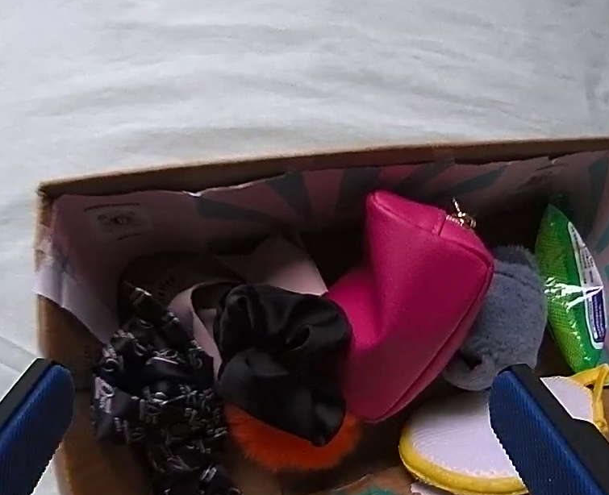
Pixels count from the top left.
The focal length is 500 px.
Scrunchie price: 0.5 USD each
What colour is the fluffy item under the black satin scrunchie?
The fluffy item is orange.

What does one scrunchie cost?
0.5 USD

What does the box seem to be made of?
The box seems to be made of cardboard.

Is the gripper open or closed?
The gripper is open.

Which object, the black satin scrunchie at (283, 352) or the pale green bedsheet at (121, 14), has more distance to the camera?
The pale green bedsheet is farther.

